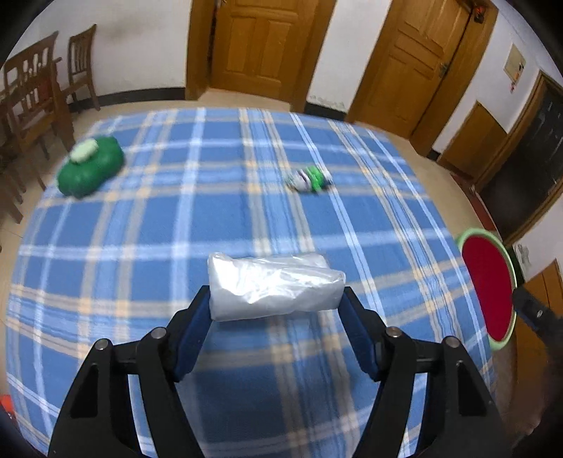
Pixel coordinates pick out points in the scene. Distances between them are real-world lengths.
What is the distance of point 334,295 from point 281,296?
0.095ft

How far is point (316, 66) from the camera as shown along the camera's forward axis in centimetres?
122.3

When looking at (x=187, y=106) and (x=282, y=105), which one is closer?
(x=187, y=106)

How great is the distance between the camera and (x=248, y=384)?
4.53 inches

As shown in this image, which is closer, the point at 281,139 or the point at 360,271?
the point at 360,271

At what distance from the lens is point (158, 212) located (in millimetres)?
175

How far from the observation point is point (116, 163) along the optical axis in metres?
0.182

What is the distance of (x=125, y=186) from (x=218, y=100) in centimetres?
172.1

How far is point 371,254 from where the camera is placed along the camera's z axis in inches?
7.57

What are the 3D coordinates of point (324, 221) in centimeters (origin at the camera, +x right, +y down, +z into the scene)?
(4.3, -1.1, 20.5)

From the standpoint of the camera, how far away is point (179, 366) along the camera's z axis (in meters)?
0.062

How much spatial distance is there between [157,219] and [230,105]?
1.670 metres

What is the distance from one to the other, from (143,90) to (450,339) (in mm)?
2189

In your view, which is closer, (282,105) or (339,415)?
(339,415)

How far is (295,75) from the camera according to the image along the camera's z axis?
144.2 centimetres

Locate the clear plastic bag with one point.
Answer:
[273, 287]

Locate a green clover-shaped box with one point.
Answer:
(90,169)

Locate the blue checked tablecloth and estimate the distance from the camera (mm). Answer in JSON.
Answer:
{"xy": [218, 218], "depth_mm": 183}

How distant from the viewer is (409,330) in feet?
0.502

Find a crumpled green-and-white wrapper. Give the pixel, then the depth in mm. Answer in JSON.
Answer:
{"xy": [310, 180], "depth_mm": 213}

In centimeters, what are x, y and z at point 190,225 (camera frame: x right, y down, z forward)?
(-7.5, -0.6, 17.4)
